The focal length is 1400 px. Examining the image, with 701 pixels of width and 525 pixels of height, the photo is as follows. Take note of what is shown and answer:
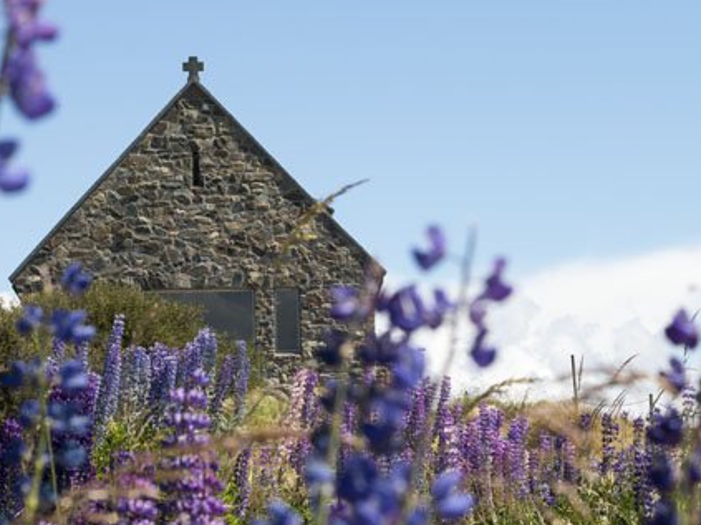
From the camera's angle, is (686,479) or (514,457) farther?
(514,457)

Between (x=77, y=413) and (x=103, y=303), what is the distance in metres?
19.6

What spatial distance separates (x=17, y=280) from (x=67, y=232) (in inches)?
53.4

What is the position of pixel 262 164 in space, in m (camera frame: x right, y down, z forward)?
(-1.77, -1.98, 28.77)

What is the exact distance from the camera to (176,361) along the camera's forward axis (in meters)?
8.55

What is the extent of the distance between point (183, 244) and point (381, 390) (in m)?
26.7

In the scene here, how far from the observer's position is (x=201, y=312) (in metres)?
26.2

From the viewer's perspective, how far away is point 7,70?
1836 millimetres

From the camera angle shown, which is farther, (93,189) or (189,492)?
(93,189)

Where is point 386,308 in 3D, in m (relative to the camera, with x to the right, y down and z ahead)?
(0.05, 0.07, 2.07)

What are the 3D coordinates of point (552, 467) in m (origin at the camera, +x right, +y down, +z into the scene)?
(1.20, 1.23, 8.24)

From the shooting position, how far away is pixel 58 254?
1115 inches

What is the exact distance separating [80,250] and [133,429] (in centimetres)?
1967

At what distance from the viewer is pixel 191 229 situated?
93.4 ft

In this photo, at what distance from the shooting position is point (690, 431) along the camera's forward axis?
3544 mm

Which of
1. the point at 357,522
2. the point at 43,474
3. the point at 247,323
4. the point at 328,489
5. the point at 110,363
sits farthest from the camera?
the point at 247,323

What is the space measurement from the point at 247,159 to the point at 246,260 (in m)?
2.11

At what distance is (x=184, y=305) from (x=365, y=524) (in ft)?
81.0

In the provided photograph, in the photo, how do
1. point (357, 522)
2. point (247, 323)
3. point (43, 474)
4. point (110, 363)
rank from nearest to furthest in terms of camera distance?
point (357, 522) < point (43, 474) < point (110, 363) < point (247, 323)

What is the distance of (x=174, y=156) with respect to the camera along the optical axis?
2887 centimetres

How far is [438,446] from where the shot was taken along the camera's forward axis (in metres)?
6.49

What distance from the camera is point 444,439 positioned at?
6.68m

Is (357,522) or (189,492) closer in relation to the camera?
(357,522)
